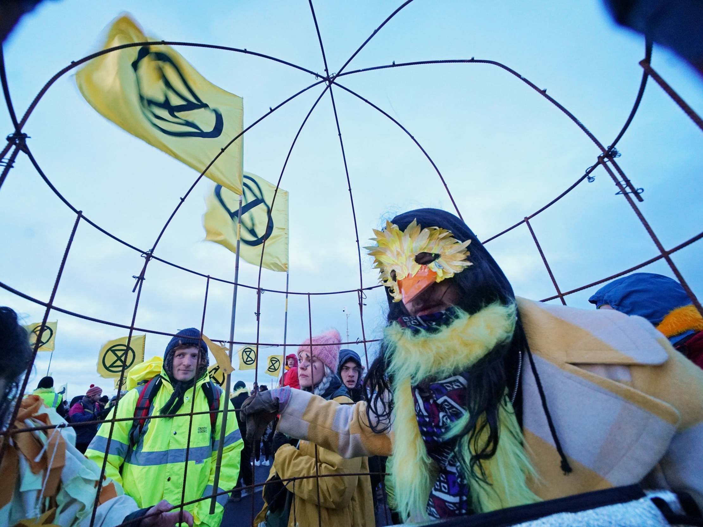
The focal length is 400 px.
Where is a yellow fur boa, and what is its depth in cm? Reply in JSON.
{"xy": [446, 364], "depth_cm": 77.9}
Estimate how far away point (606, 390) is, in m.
0.65
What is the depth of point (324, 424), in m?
1.02
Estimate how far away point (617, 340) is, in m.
0.68
